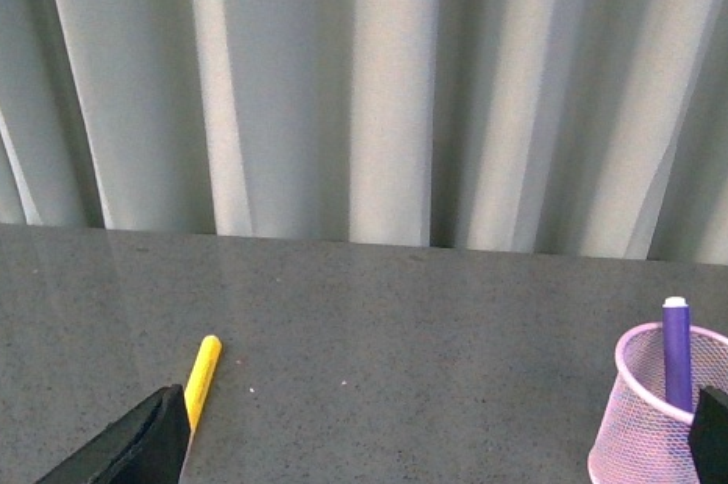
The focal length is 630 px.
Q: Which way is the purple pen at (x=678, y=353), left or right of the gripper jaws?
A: right
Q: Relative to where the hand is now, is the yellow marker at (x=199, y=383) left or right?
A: left
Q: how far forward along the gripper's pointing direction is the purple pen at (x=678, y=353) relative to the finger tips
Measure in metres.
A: 0.218 metres
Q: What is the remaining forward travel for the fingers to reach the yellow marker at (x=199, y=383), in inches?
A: 10.9 inches
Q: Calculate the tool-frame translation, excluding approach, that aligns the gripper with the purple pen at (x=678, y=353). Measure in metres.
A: 0.170 metres right; 0.151 metres down
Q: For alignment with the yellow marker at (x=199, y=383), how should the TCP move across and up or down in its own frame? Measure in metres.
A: 0.136 metres left; 0.220 metres down
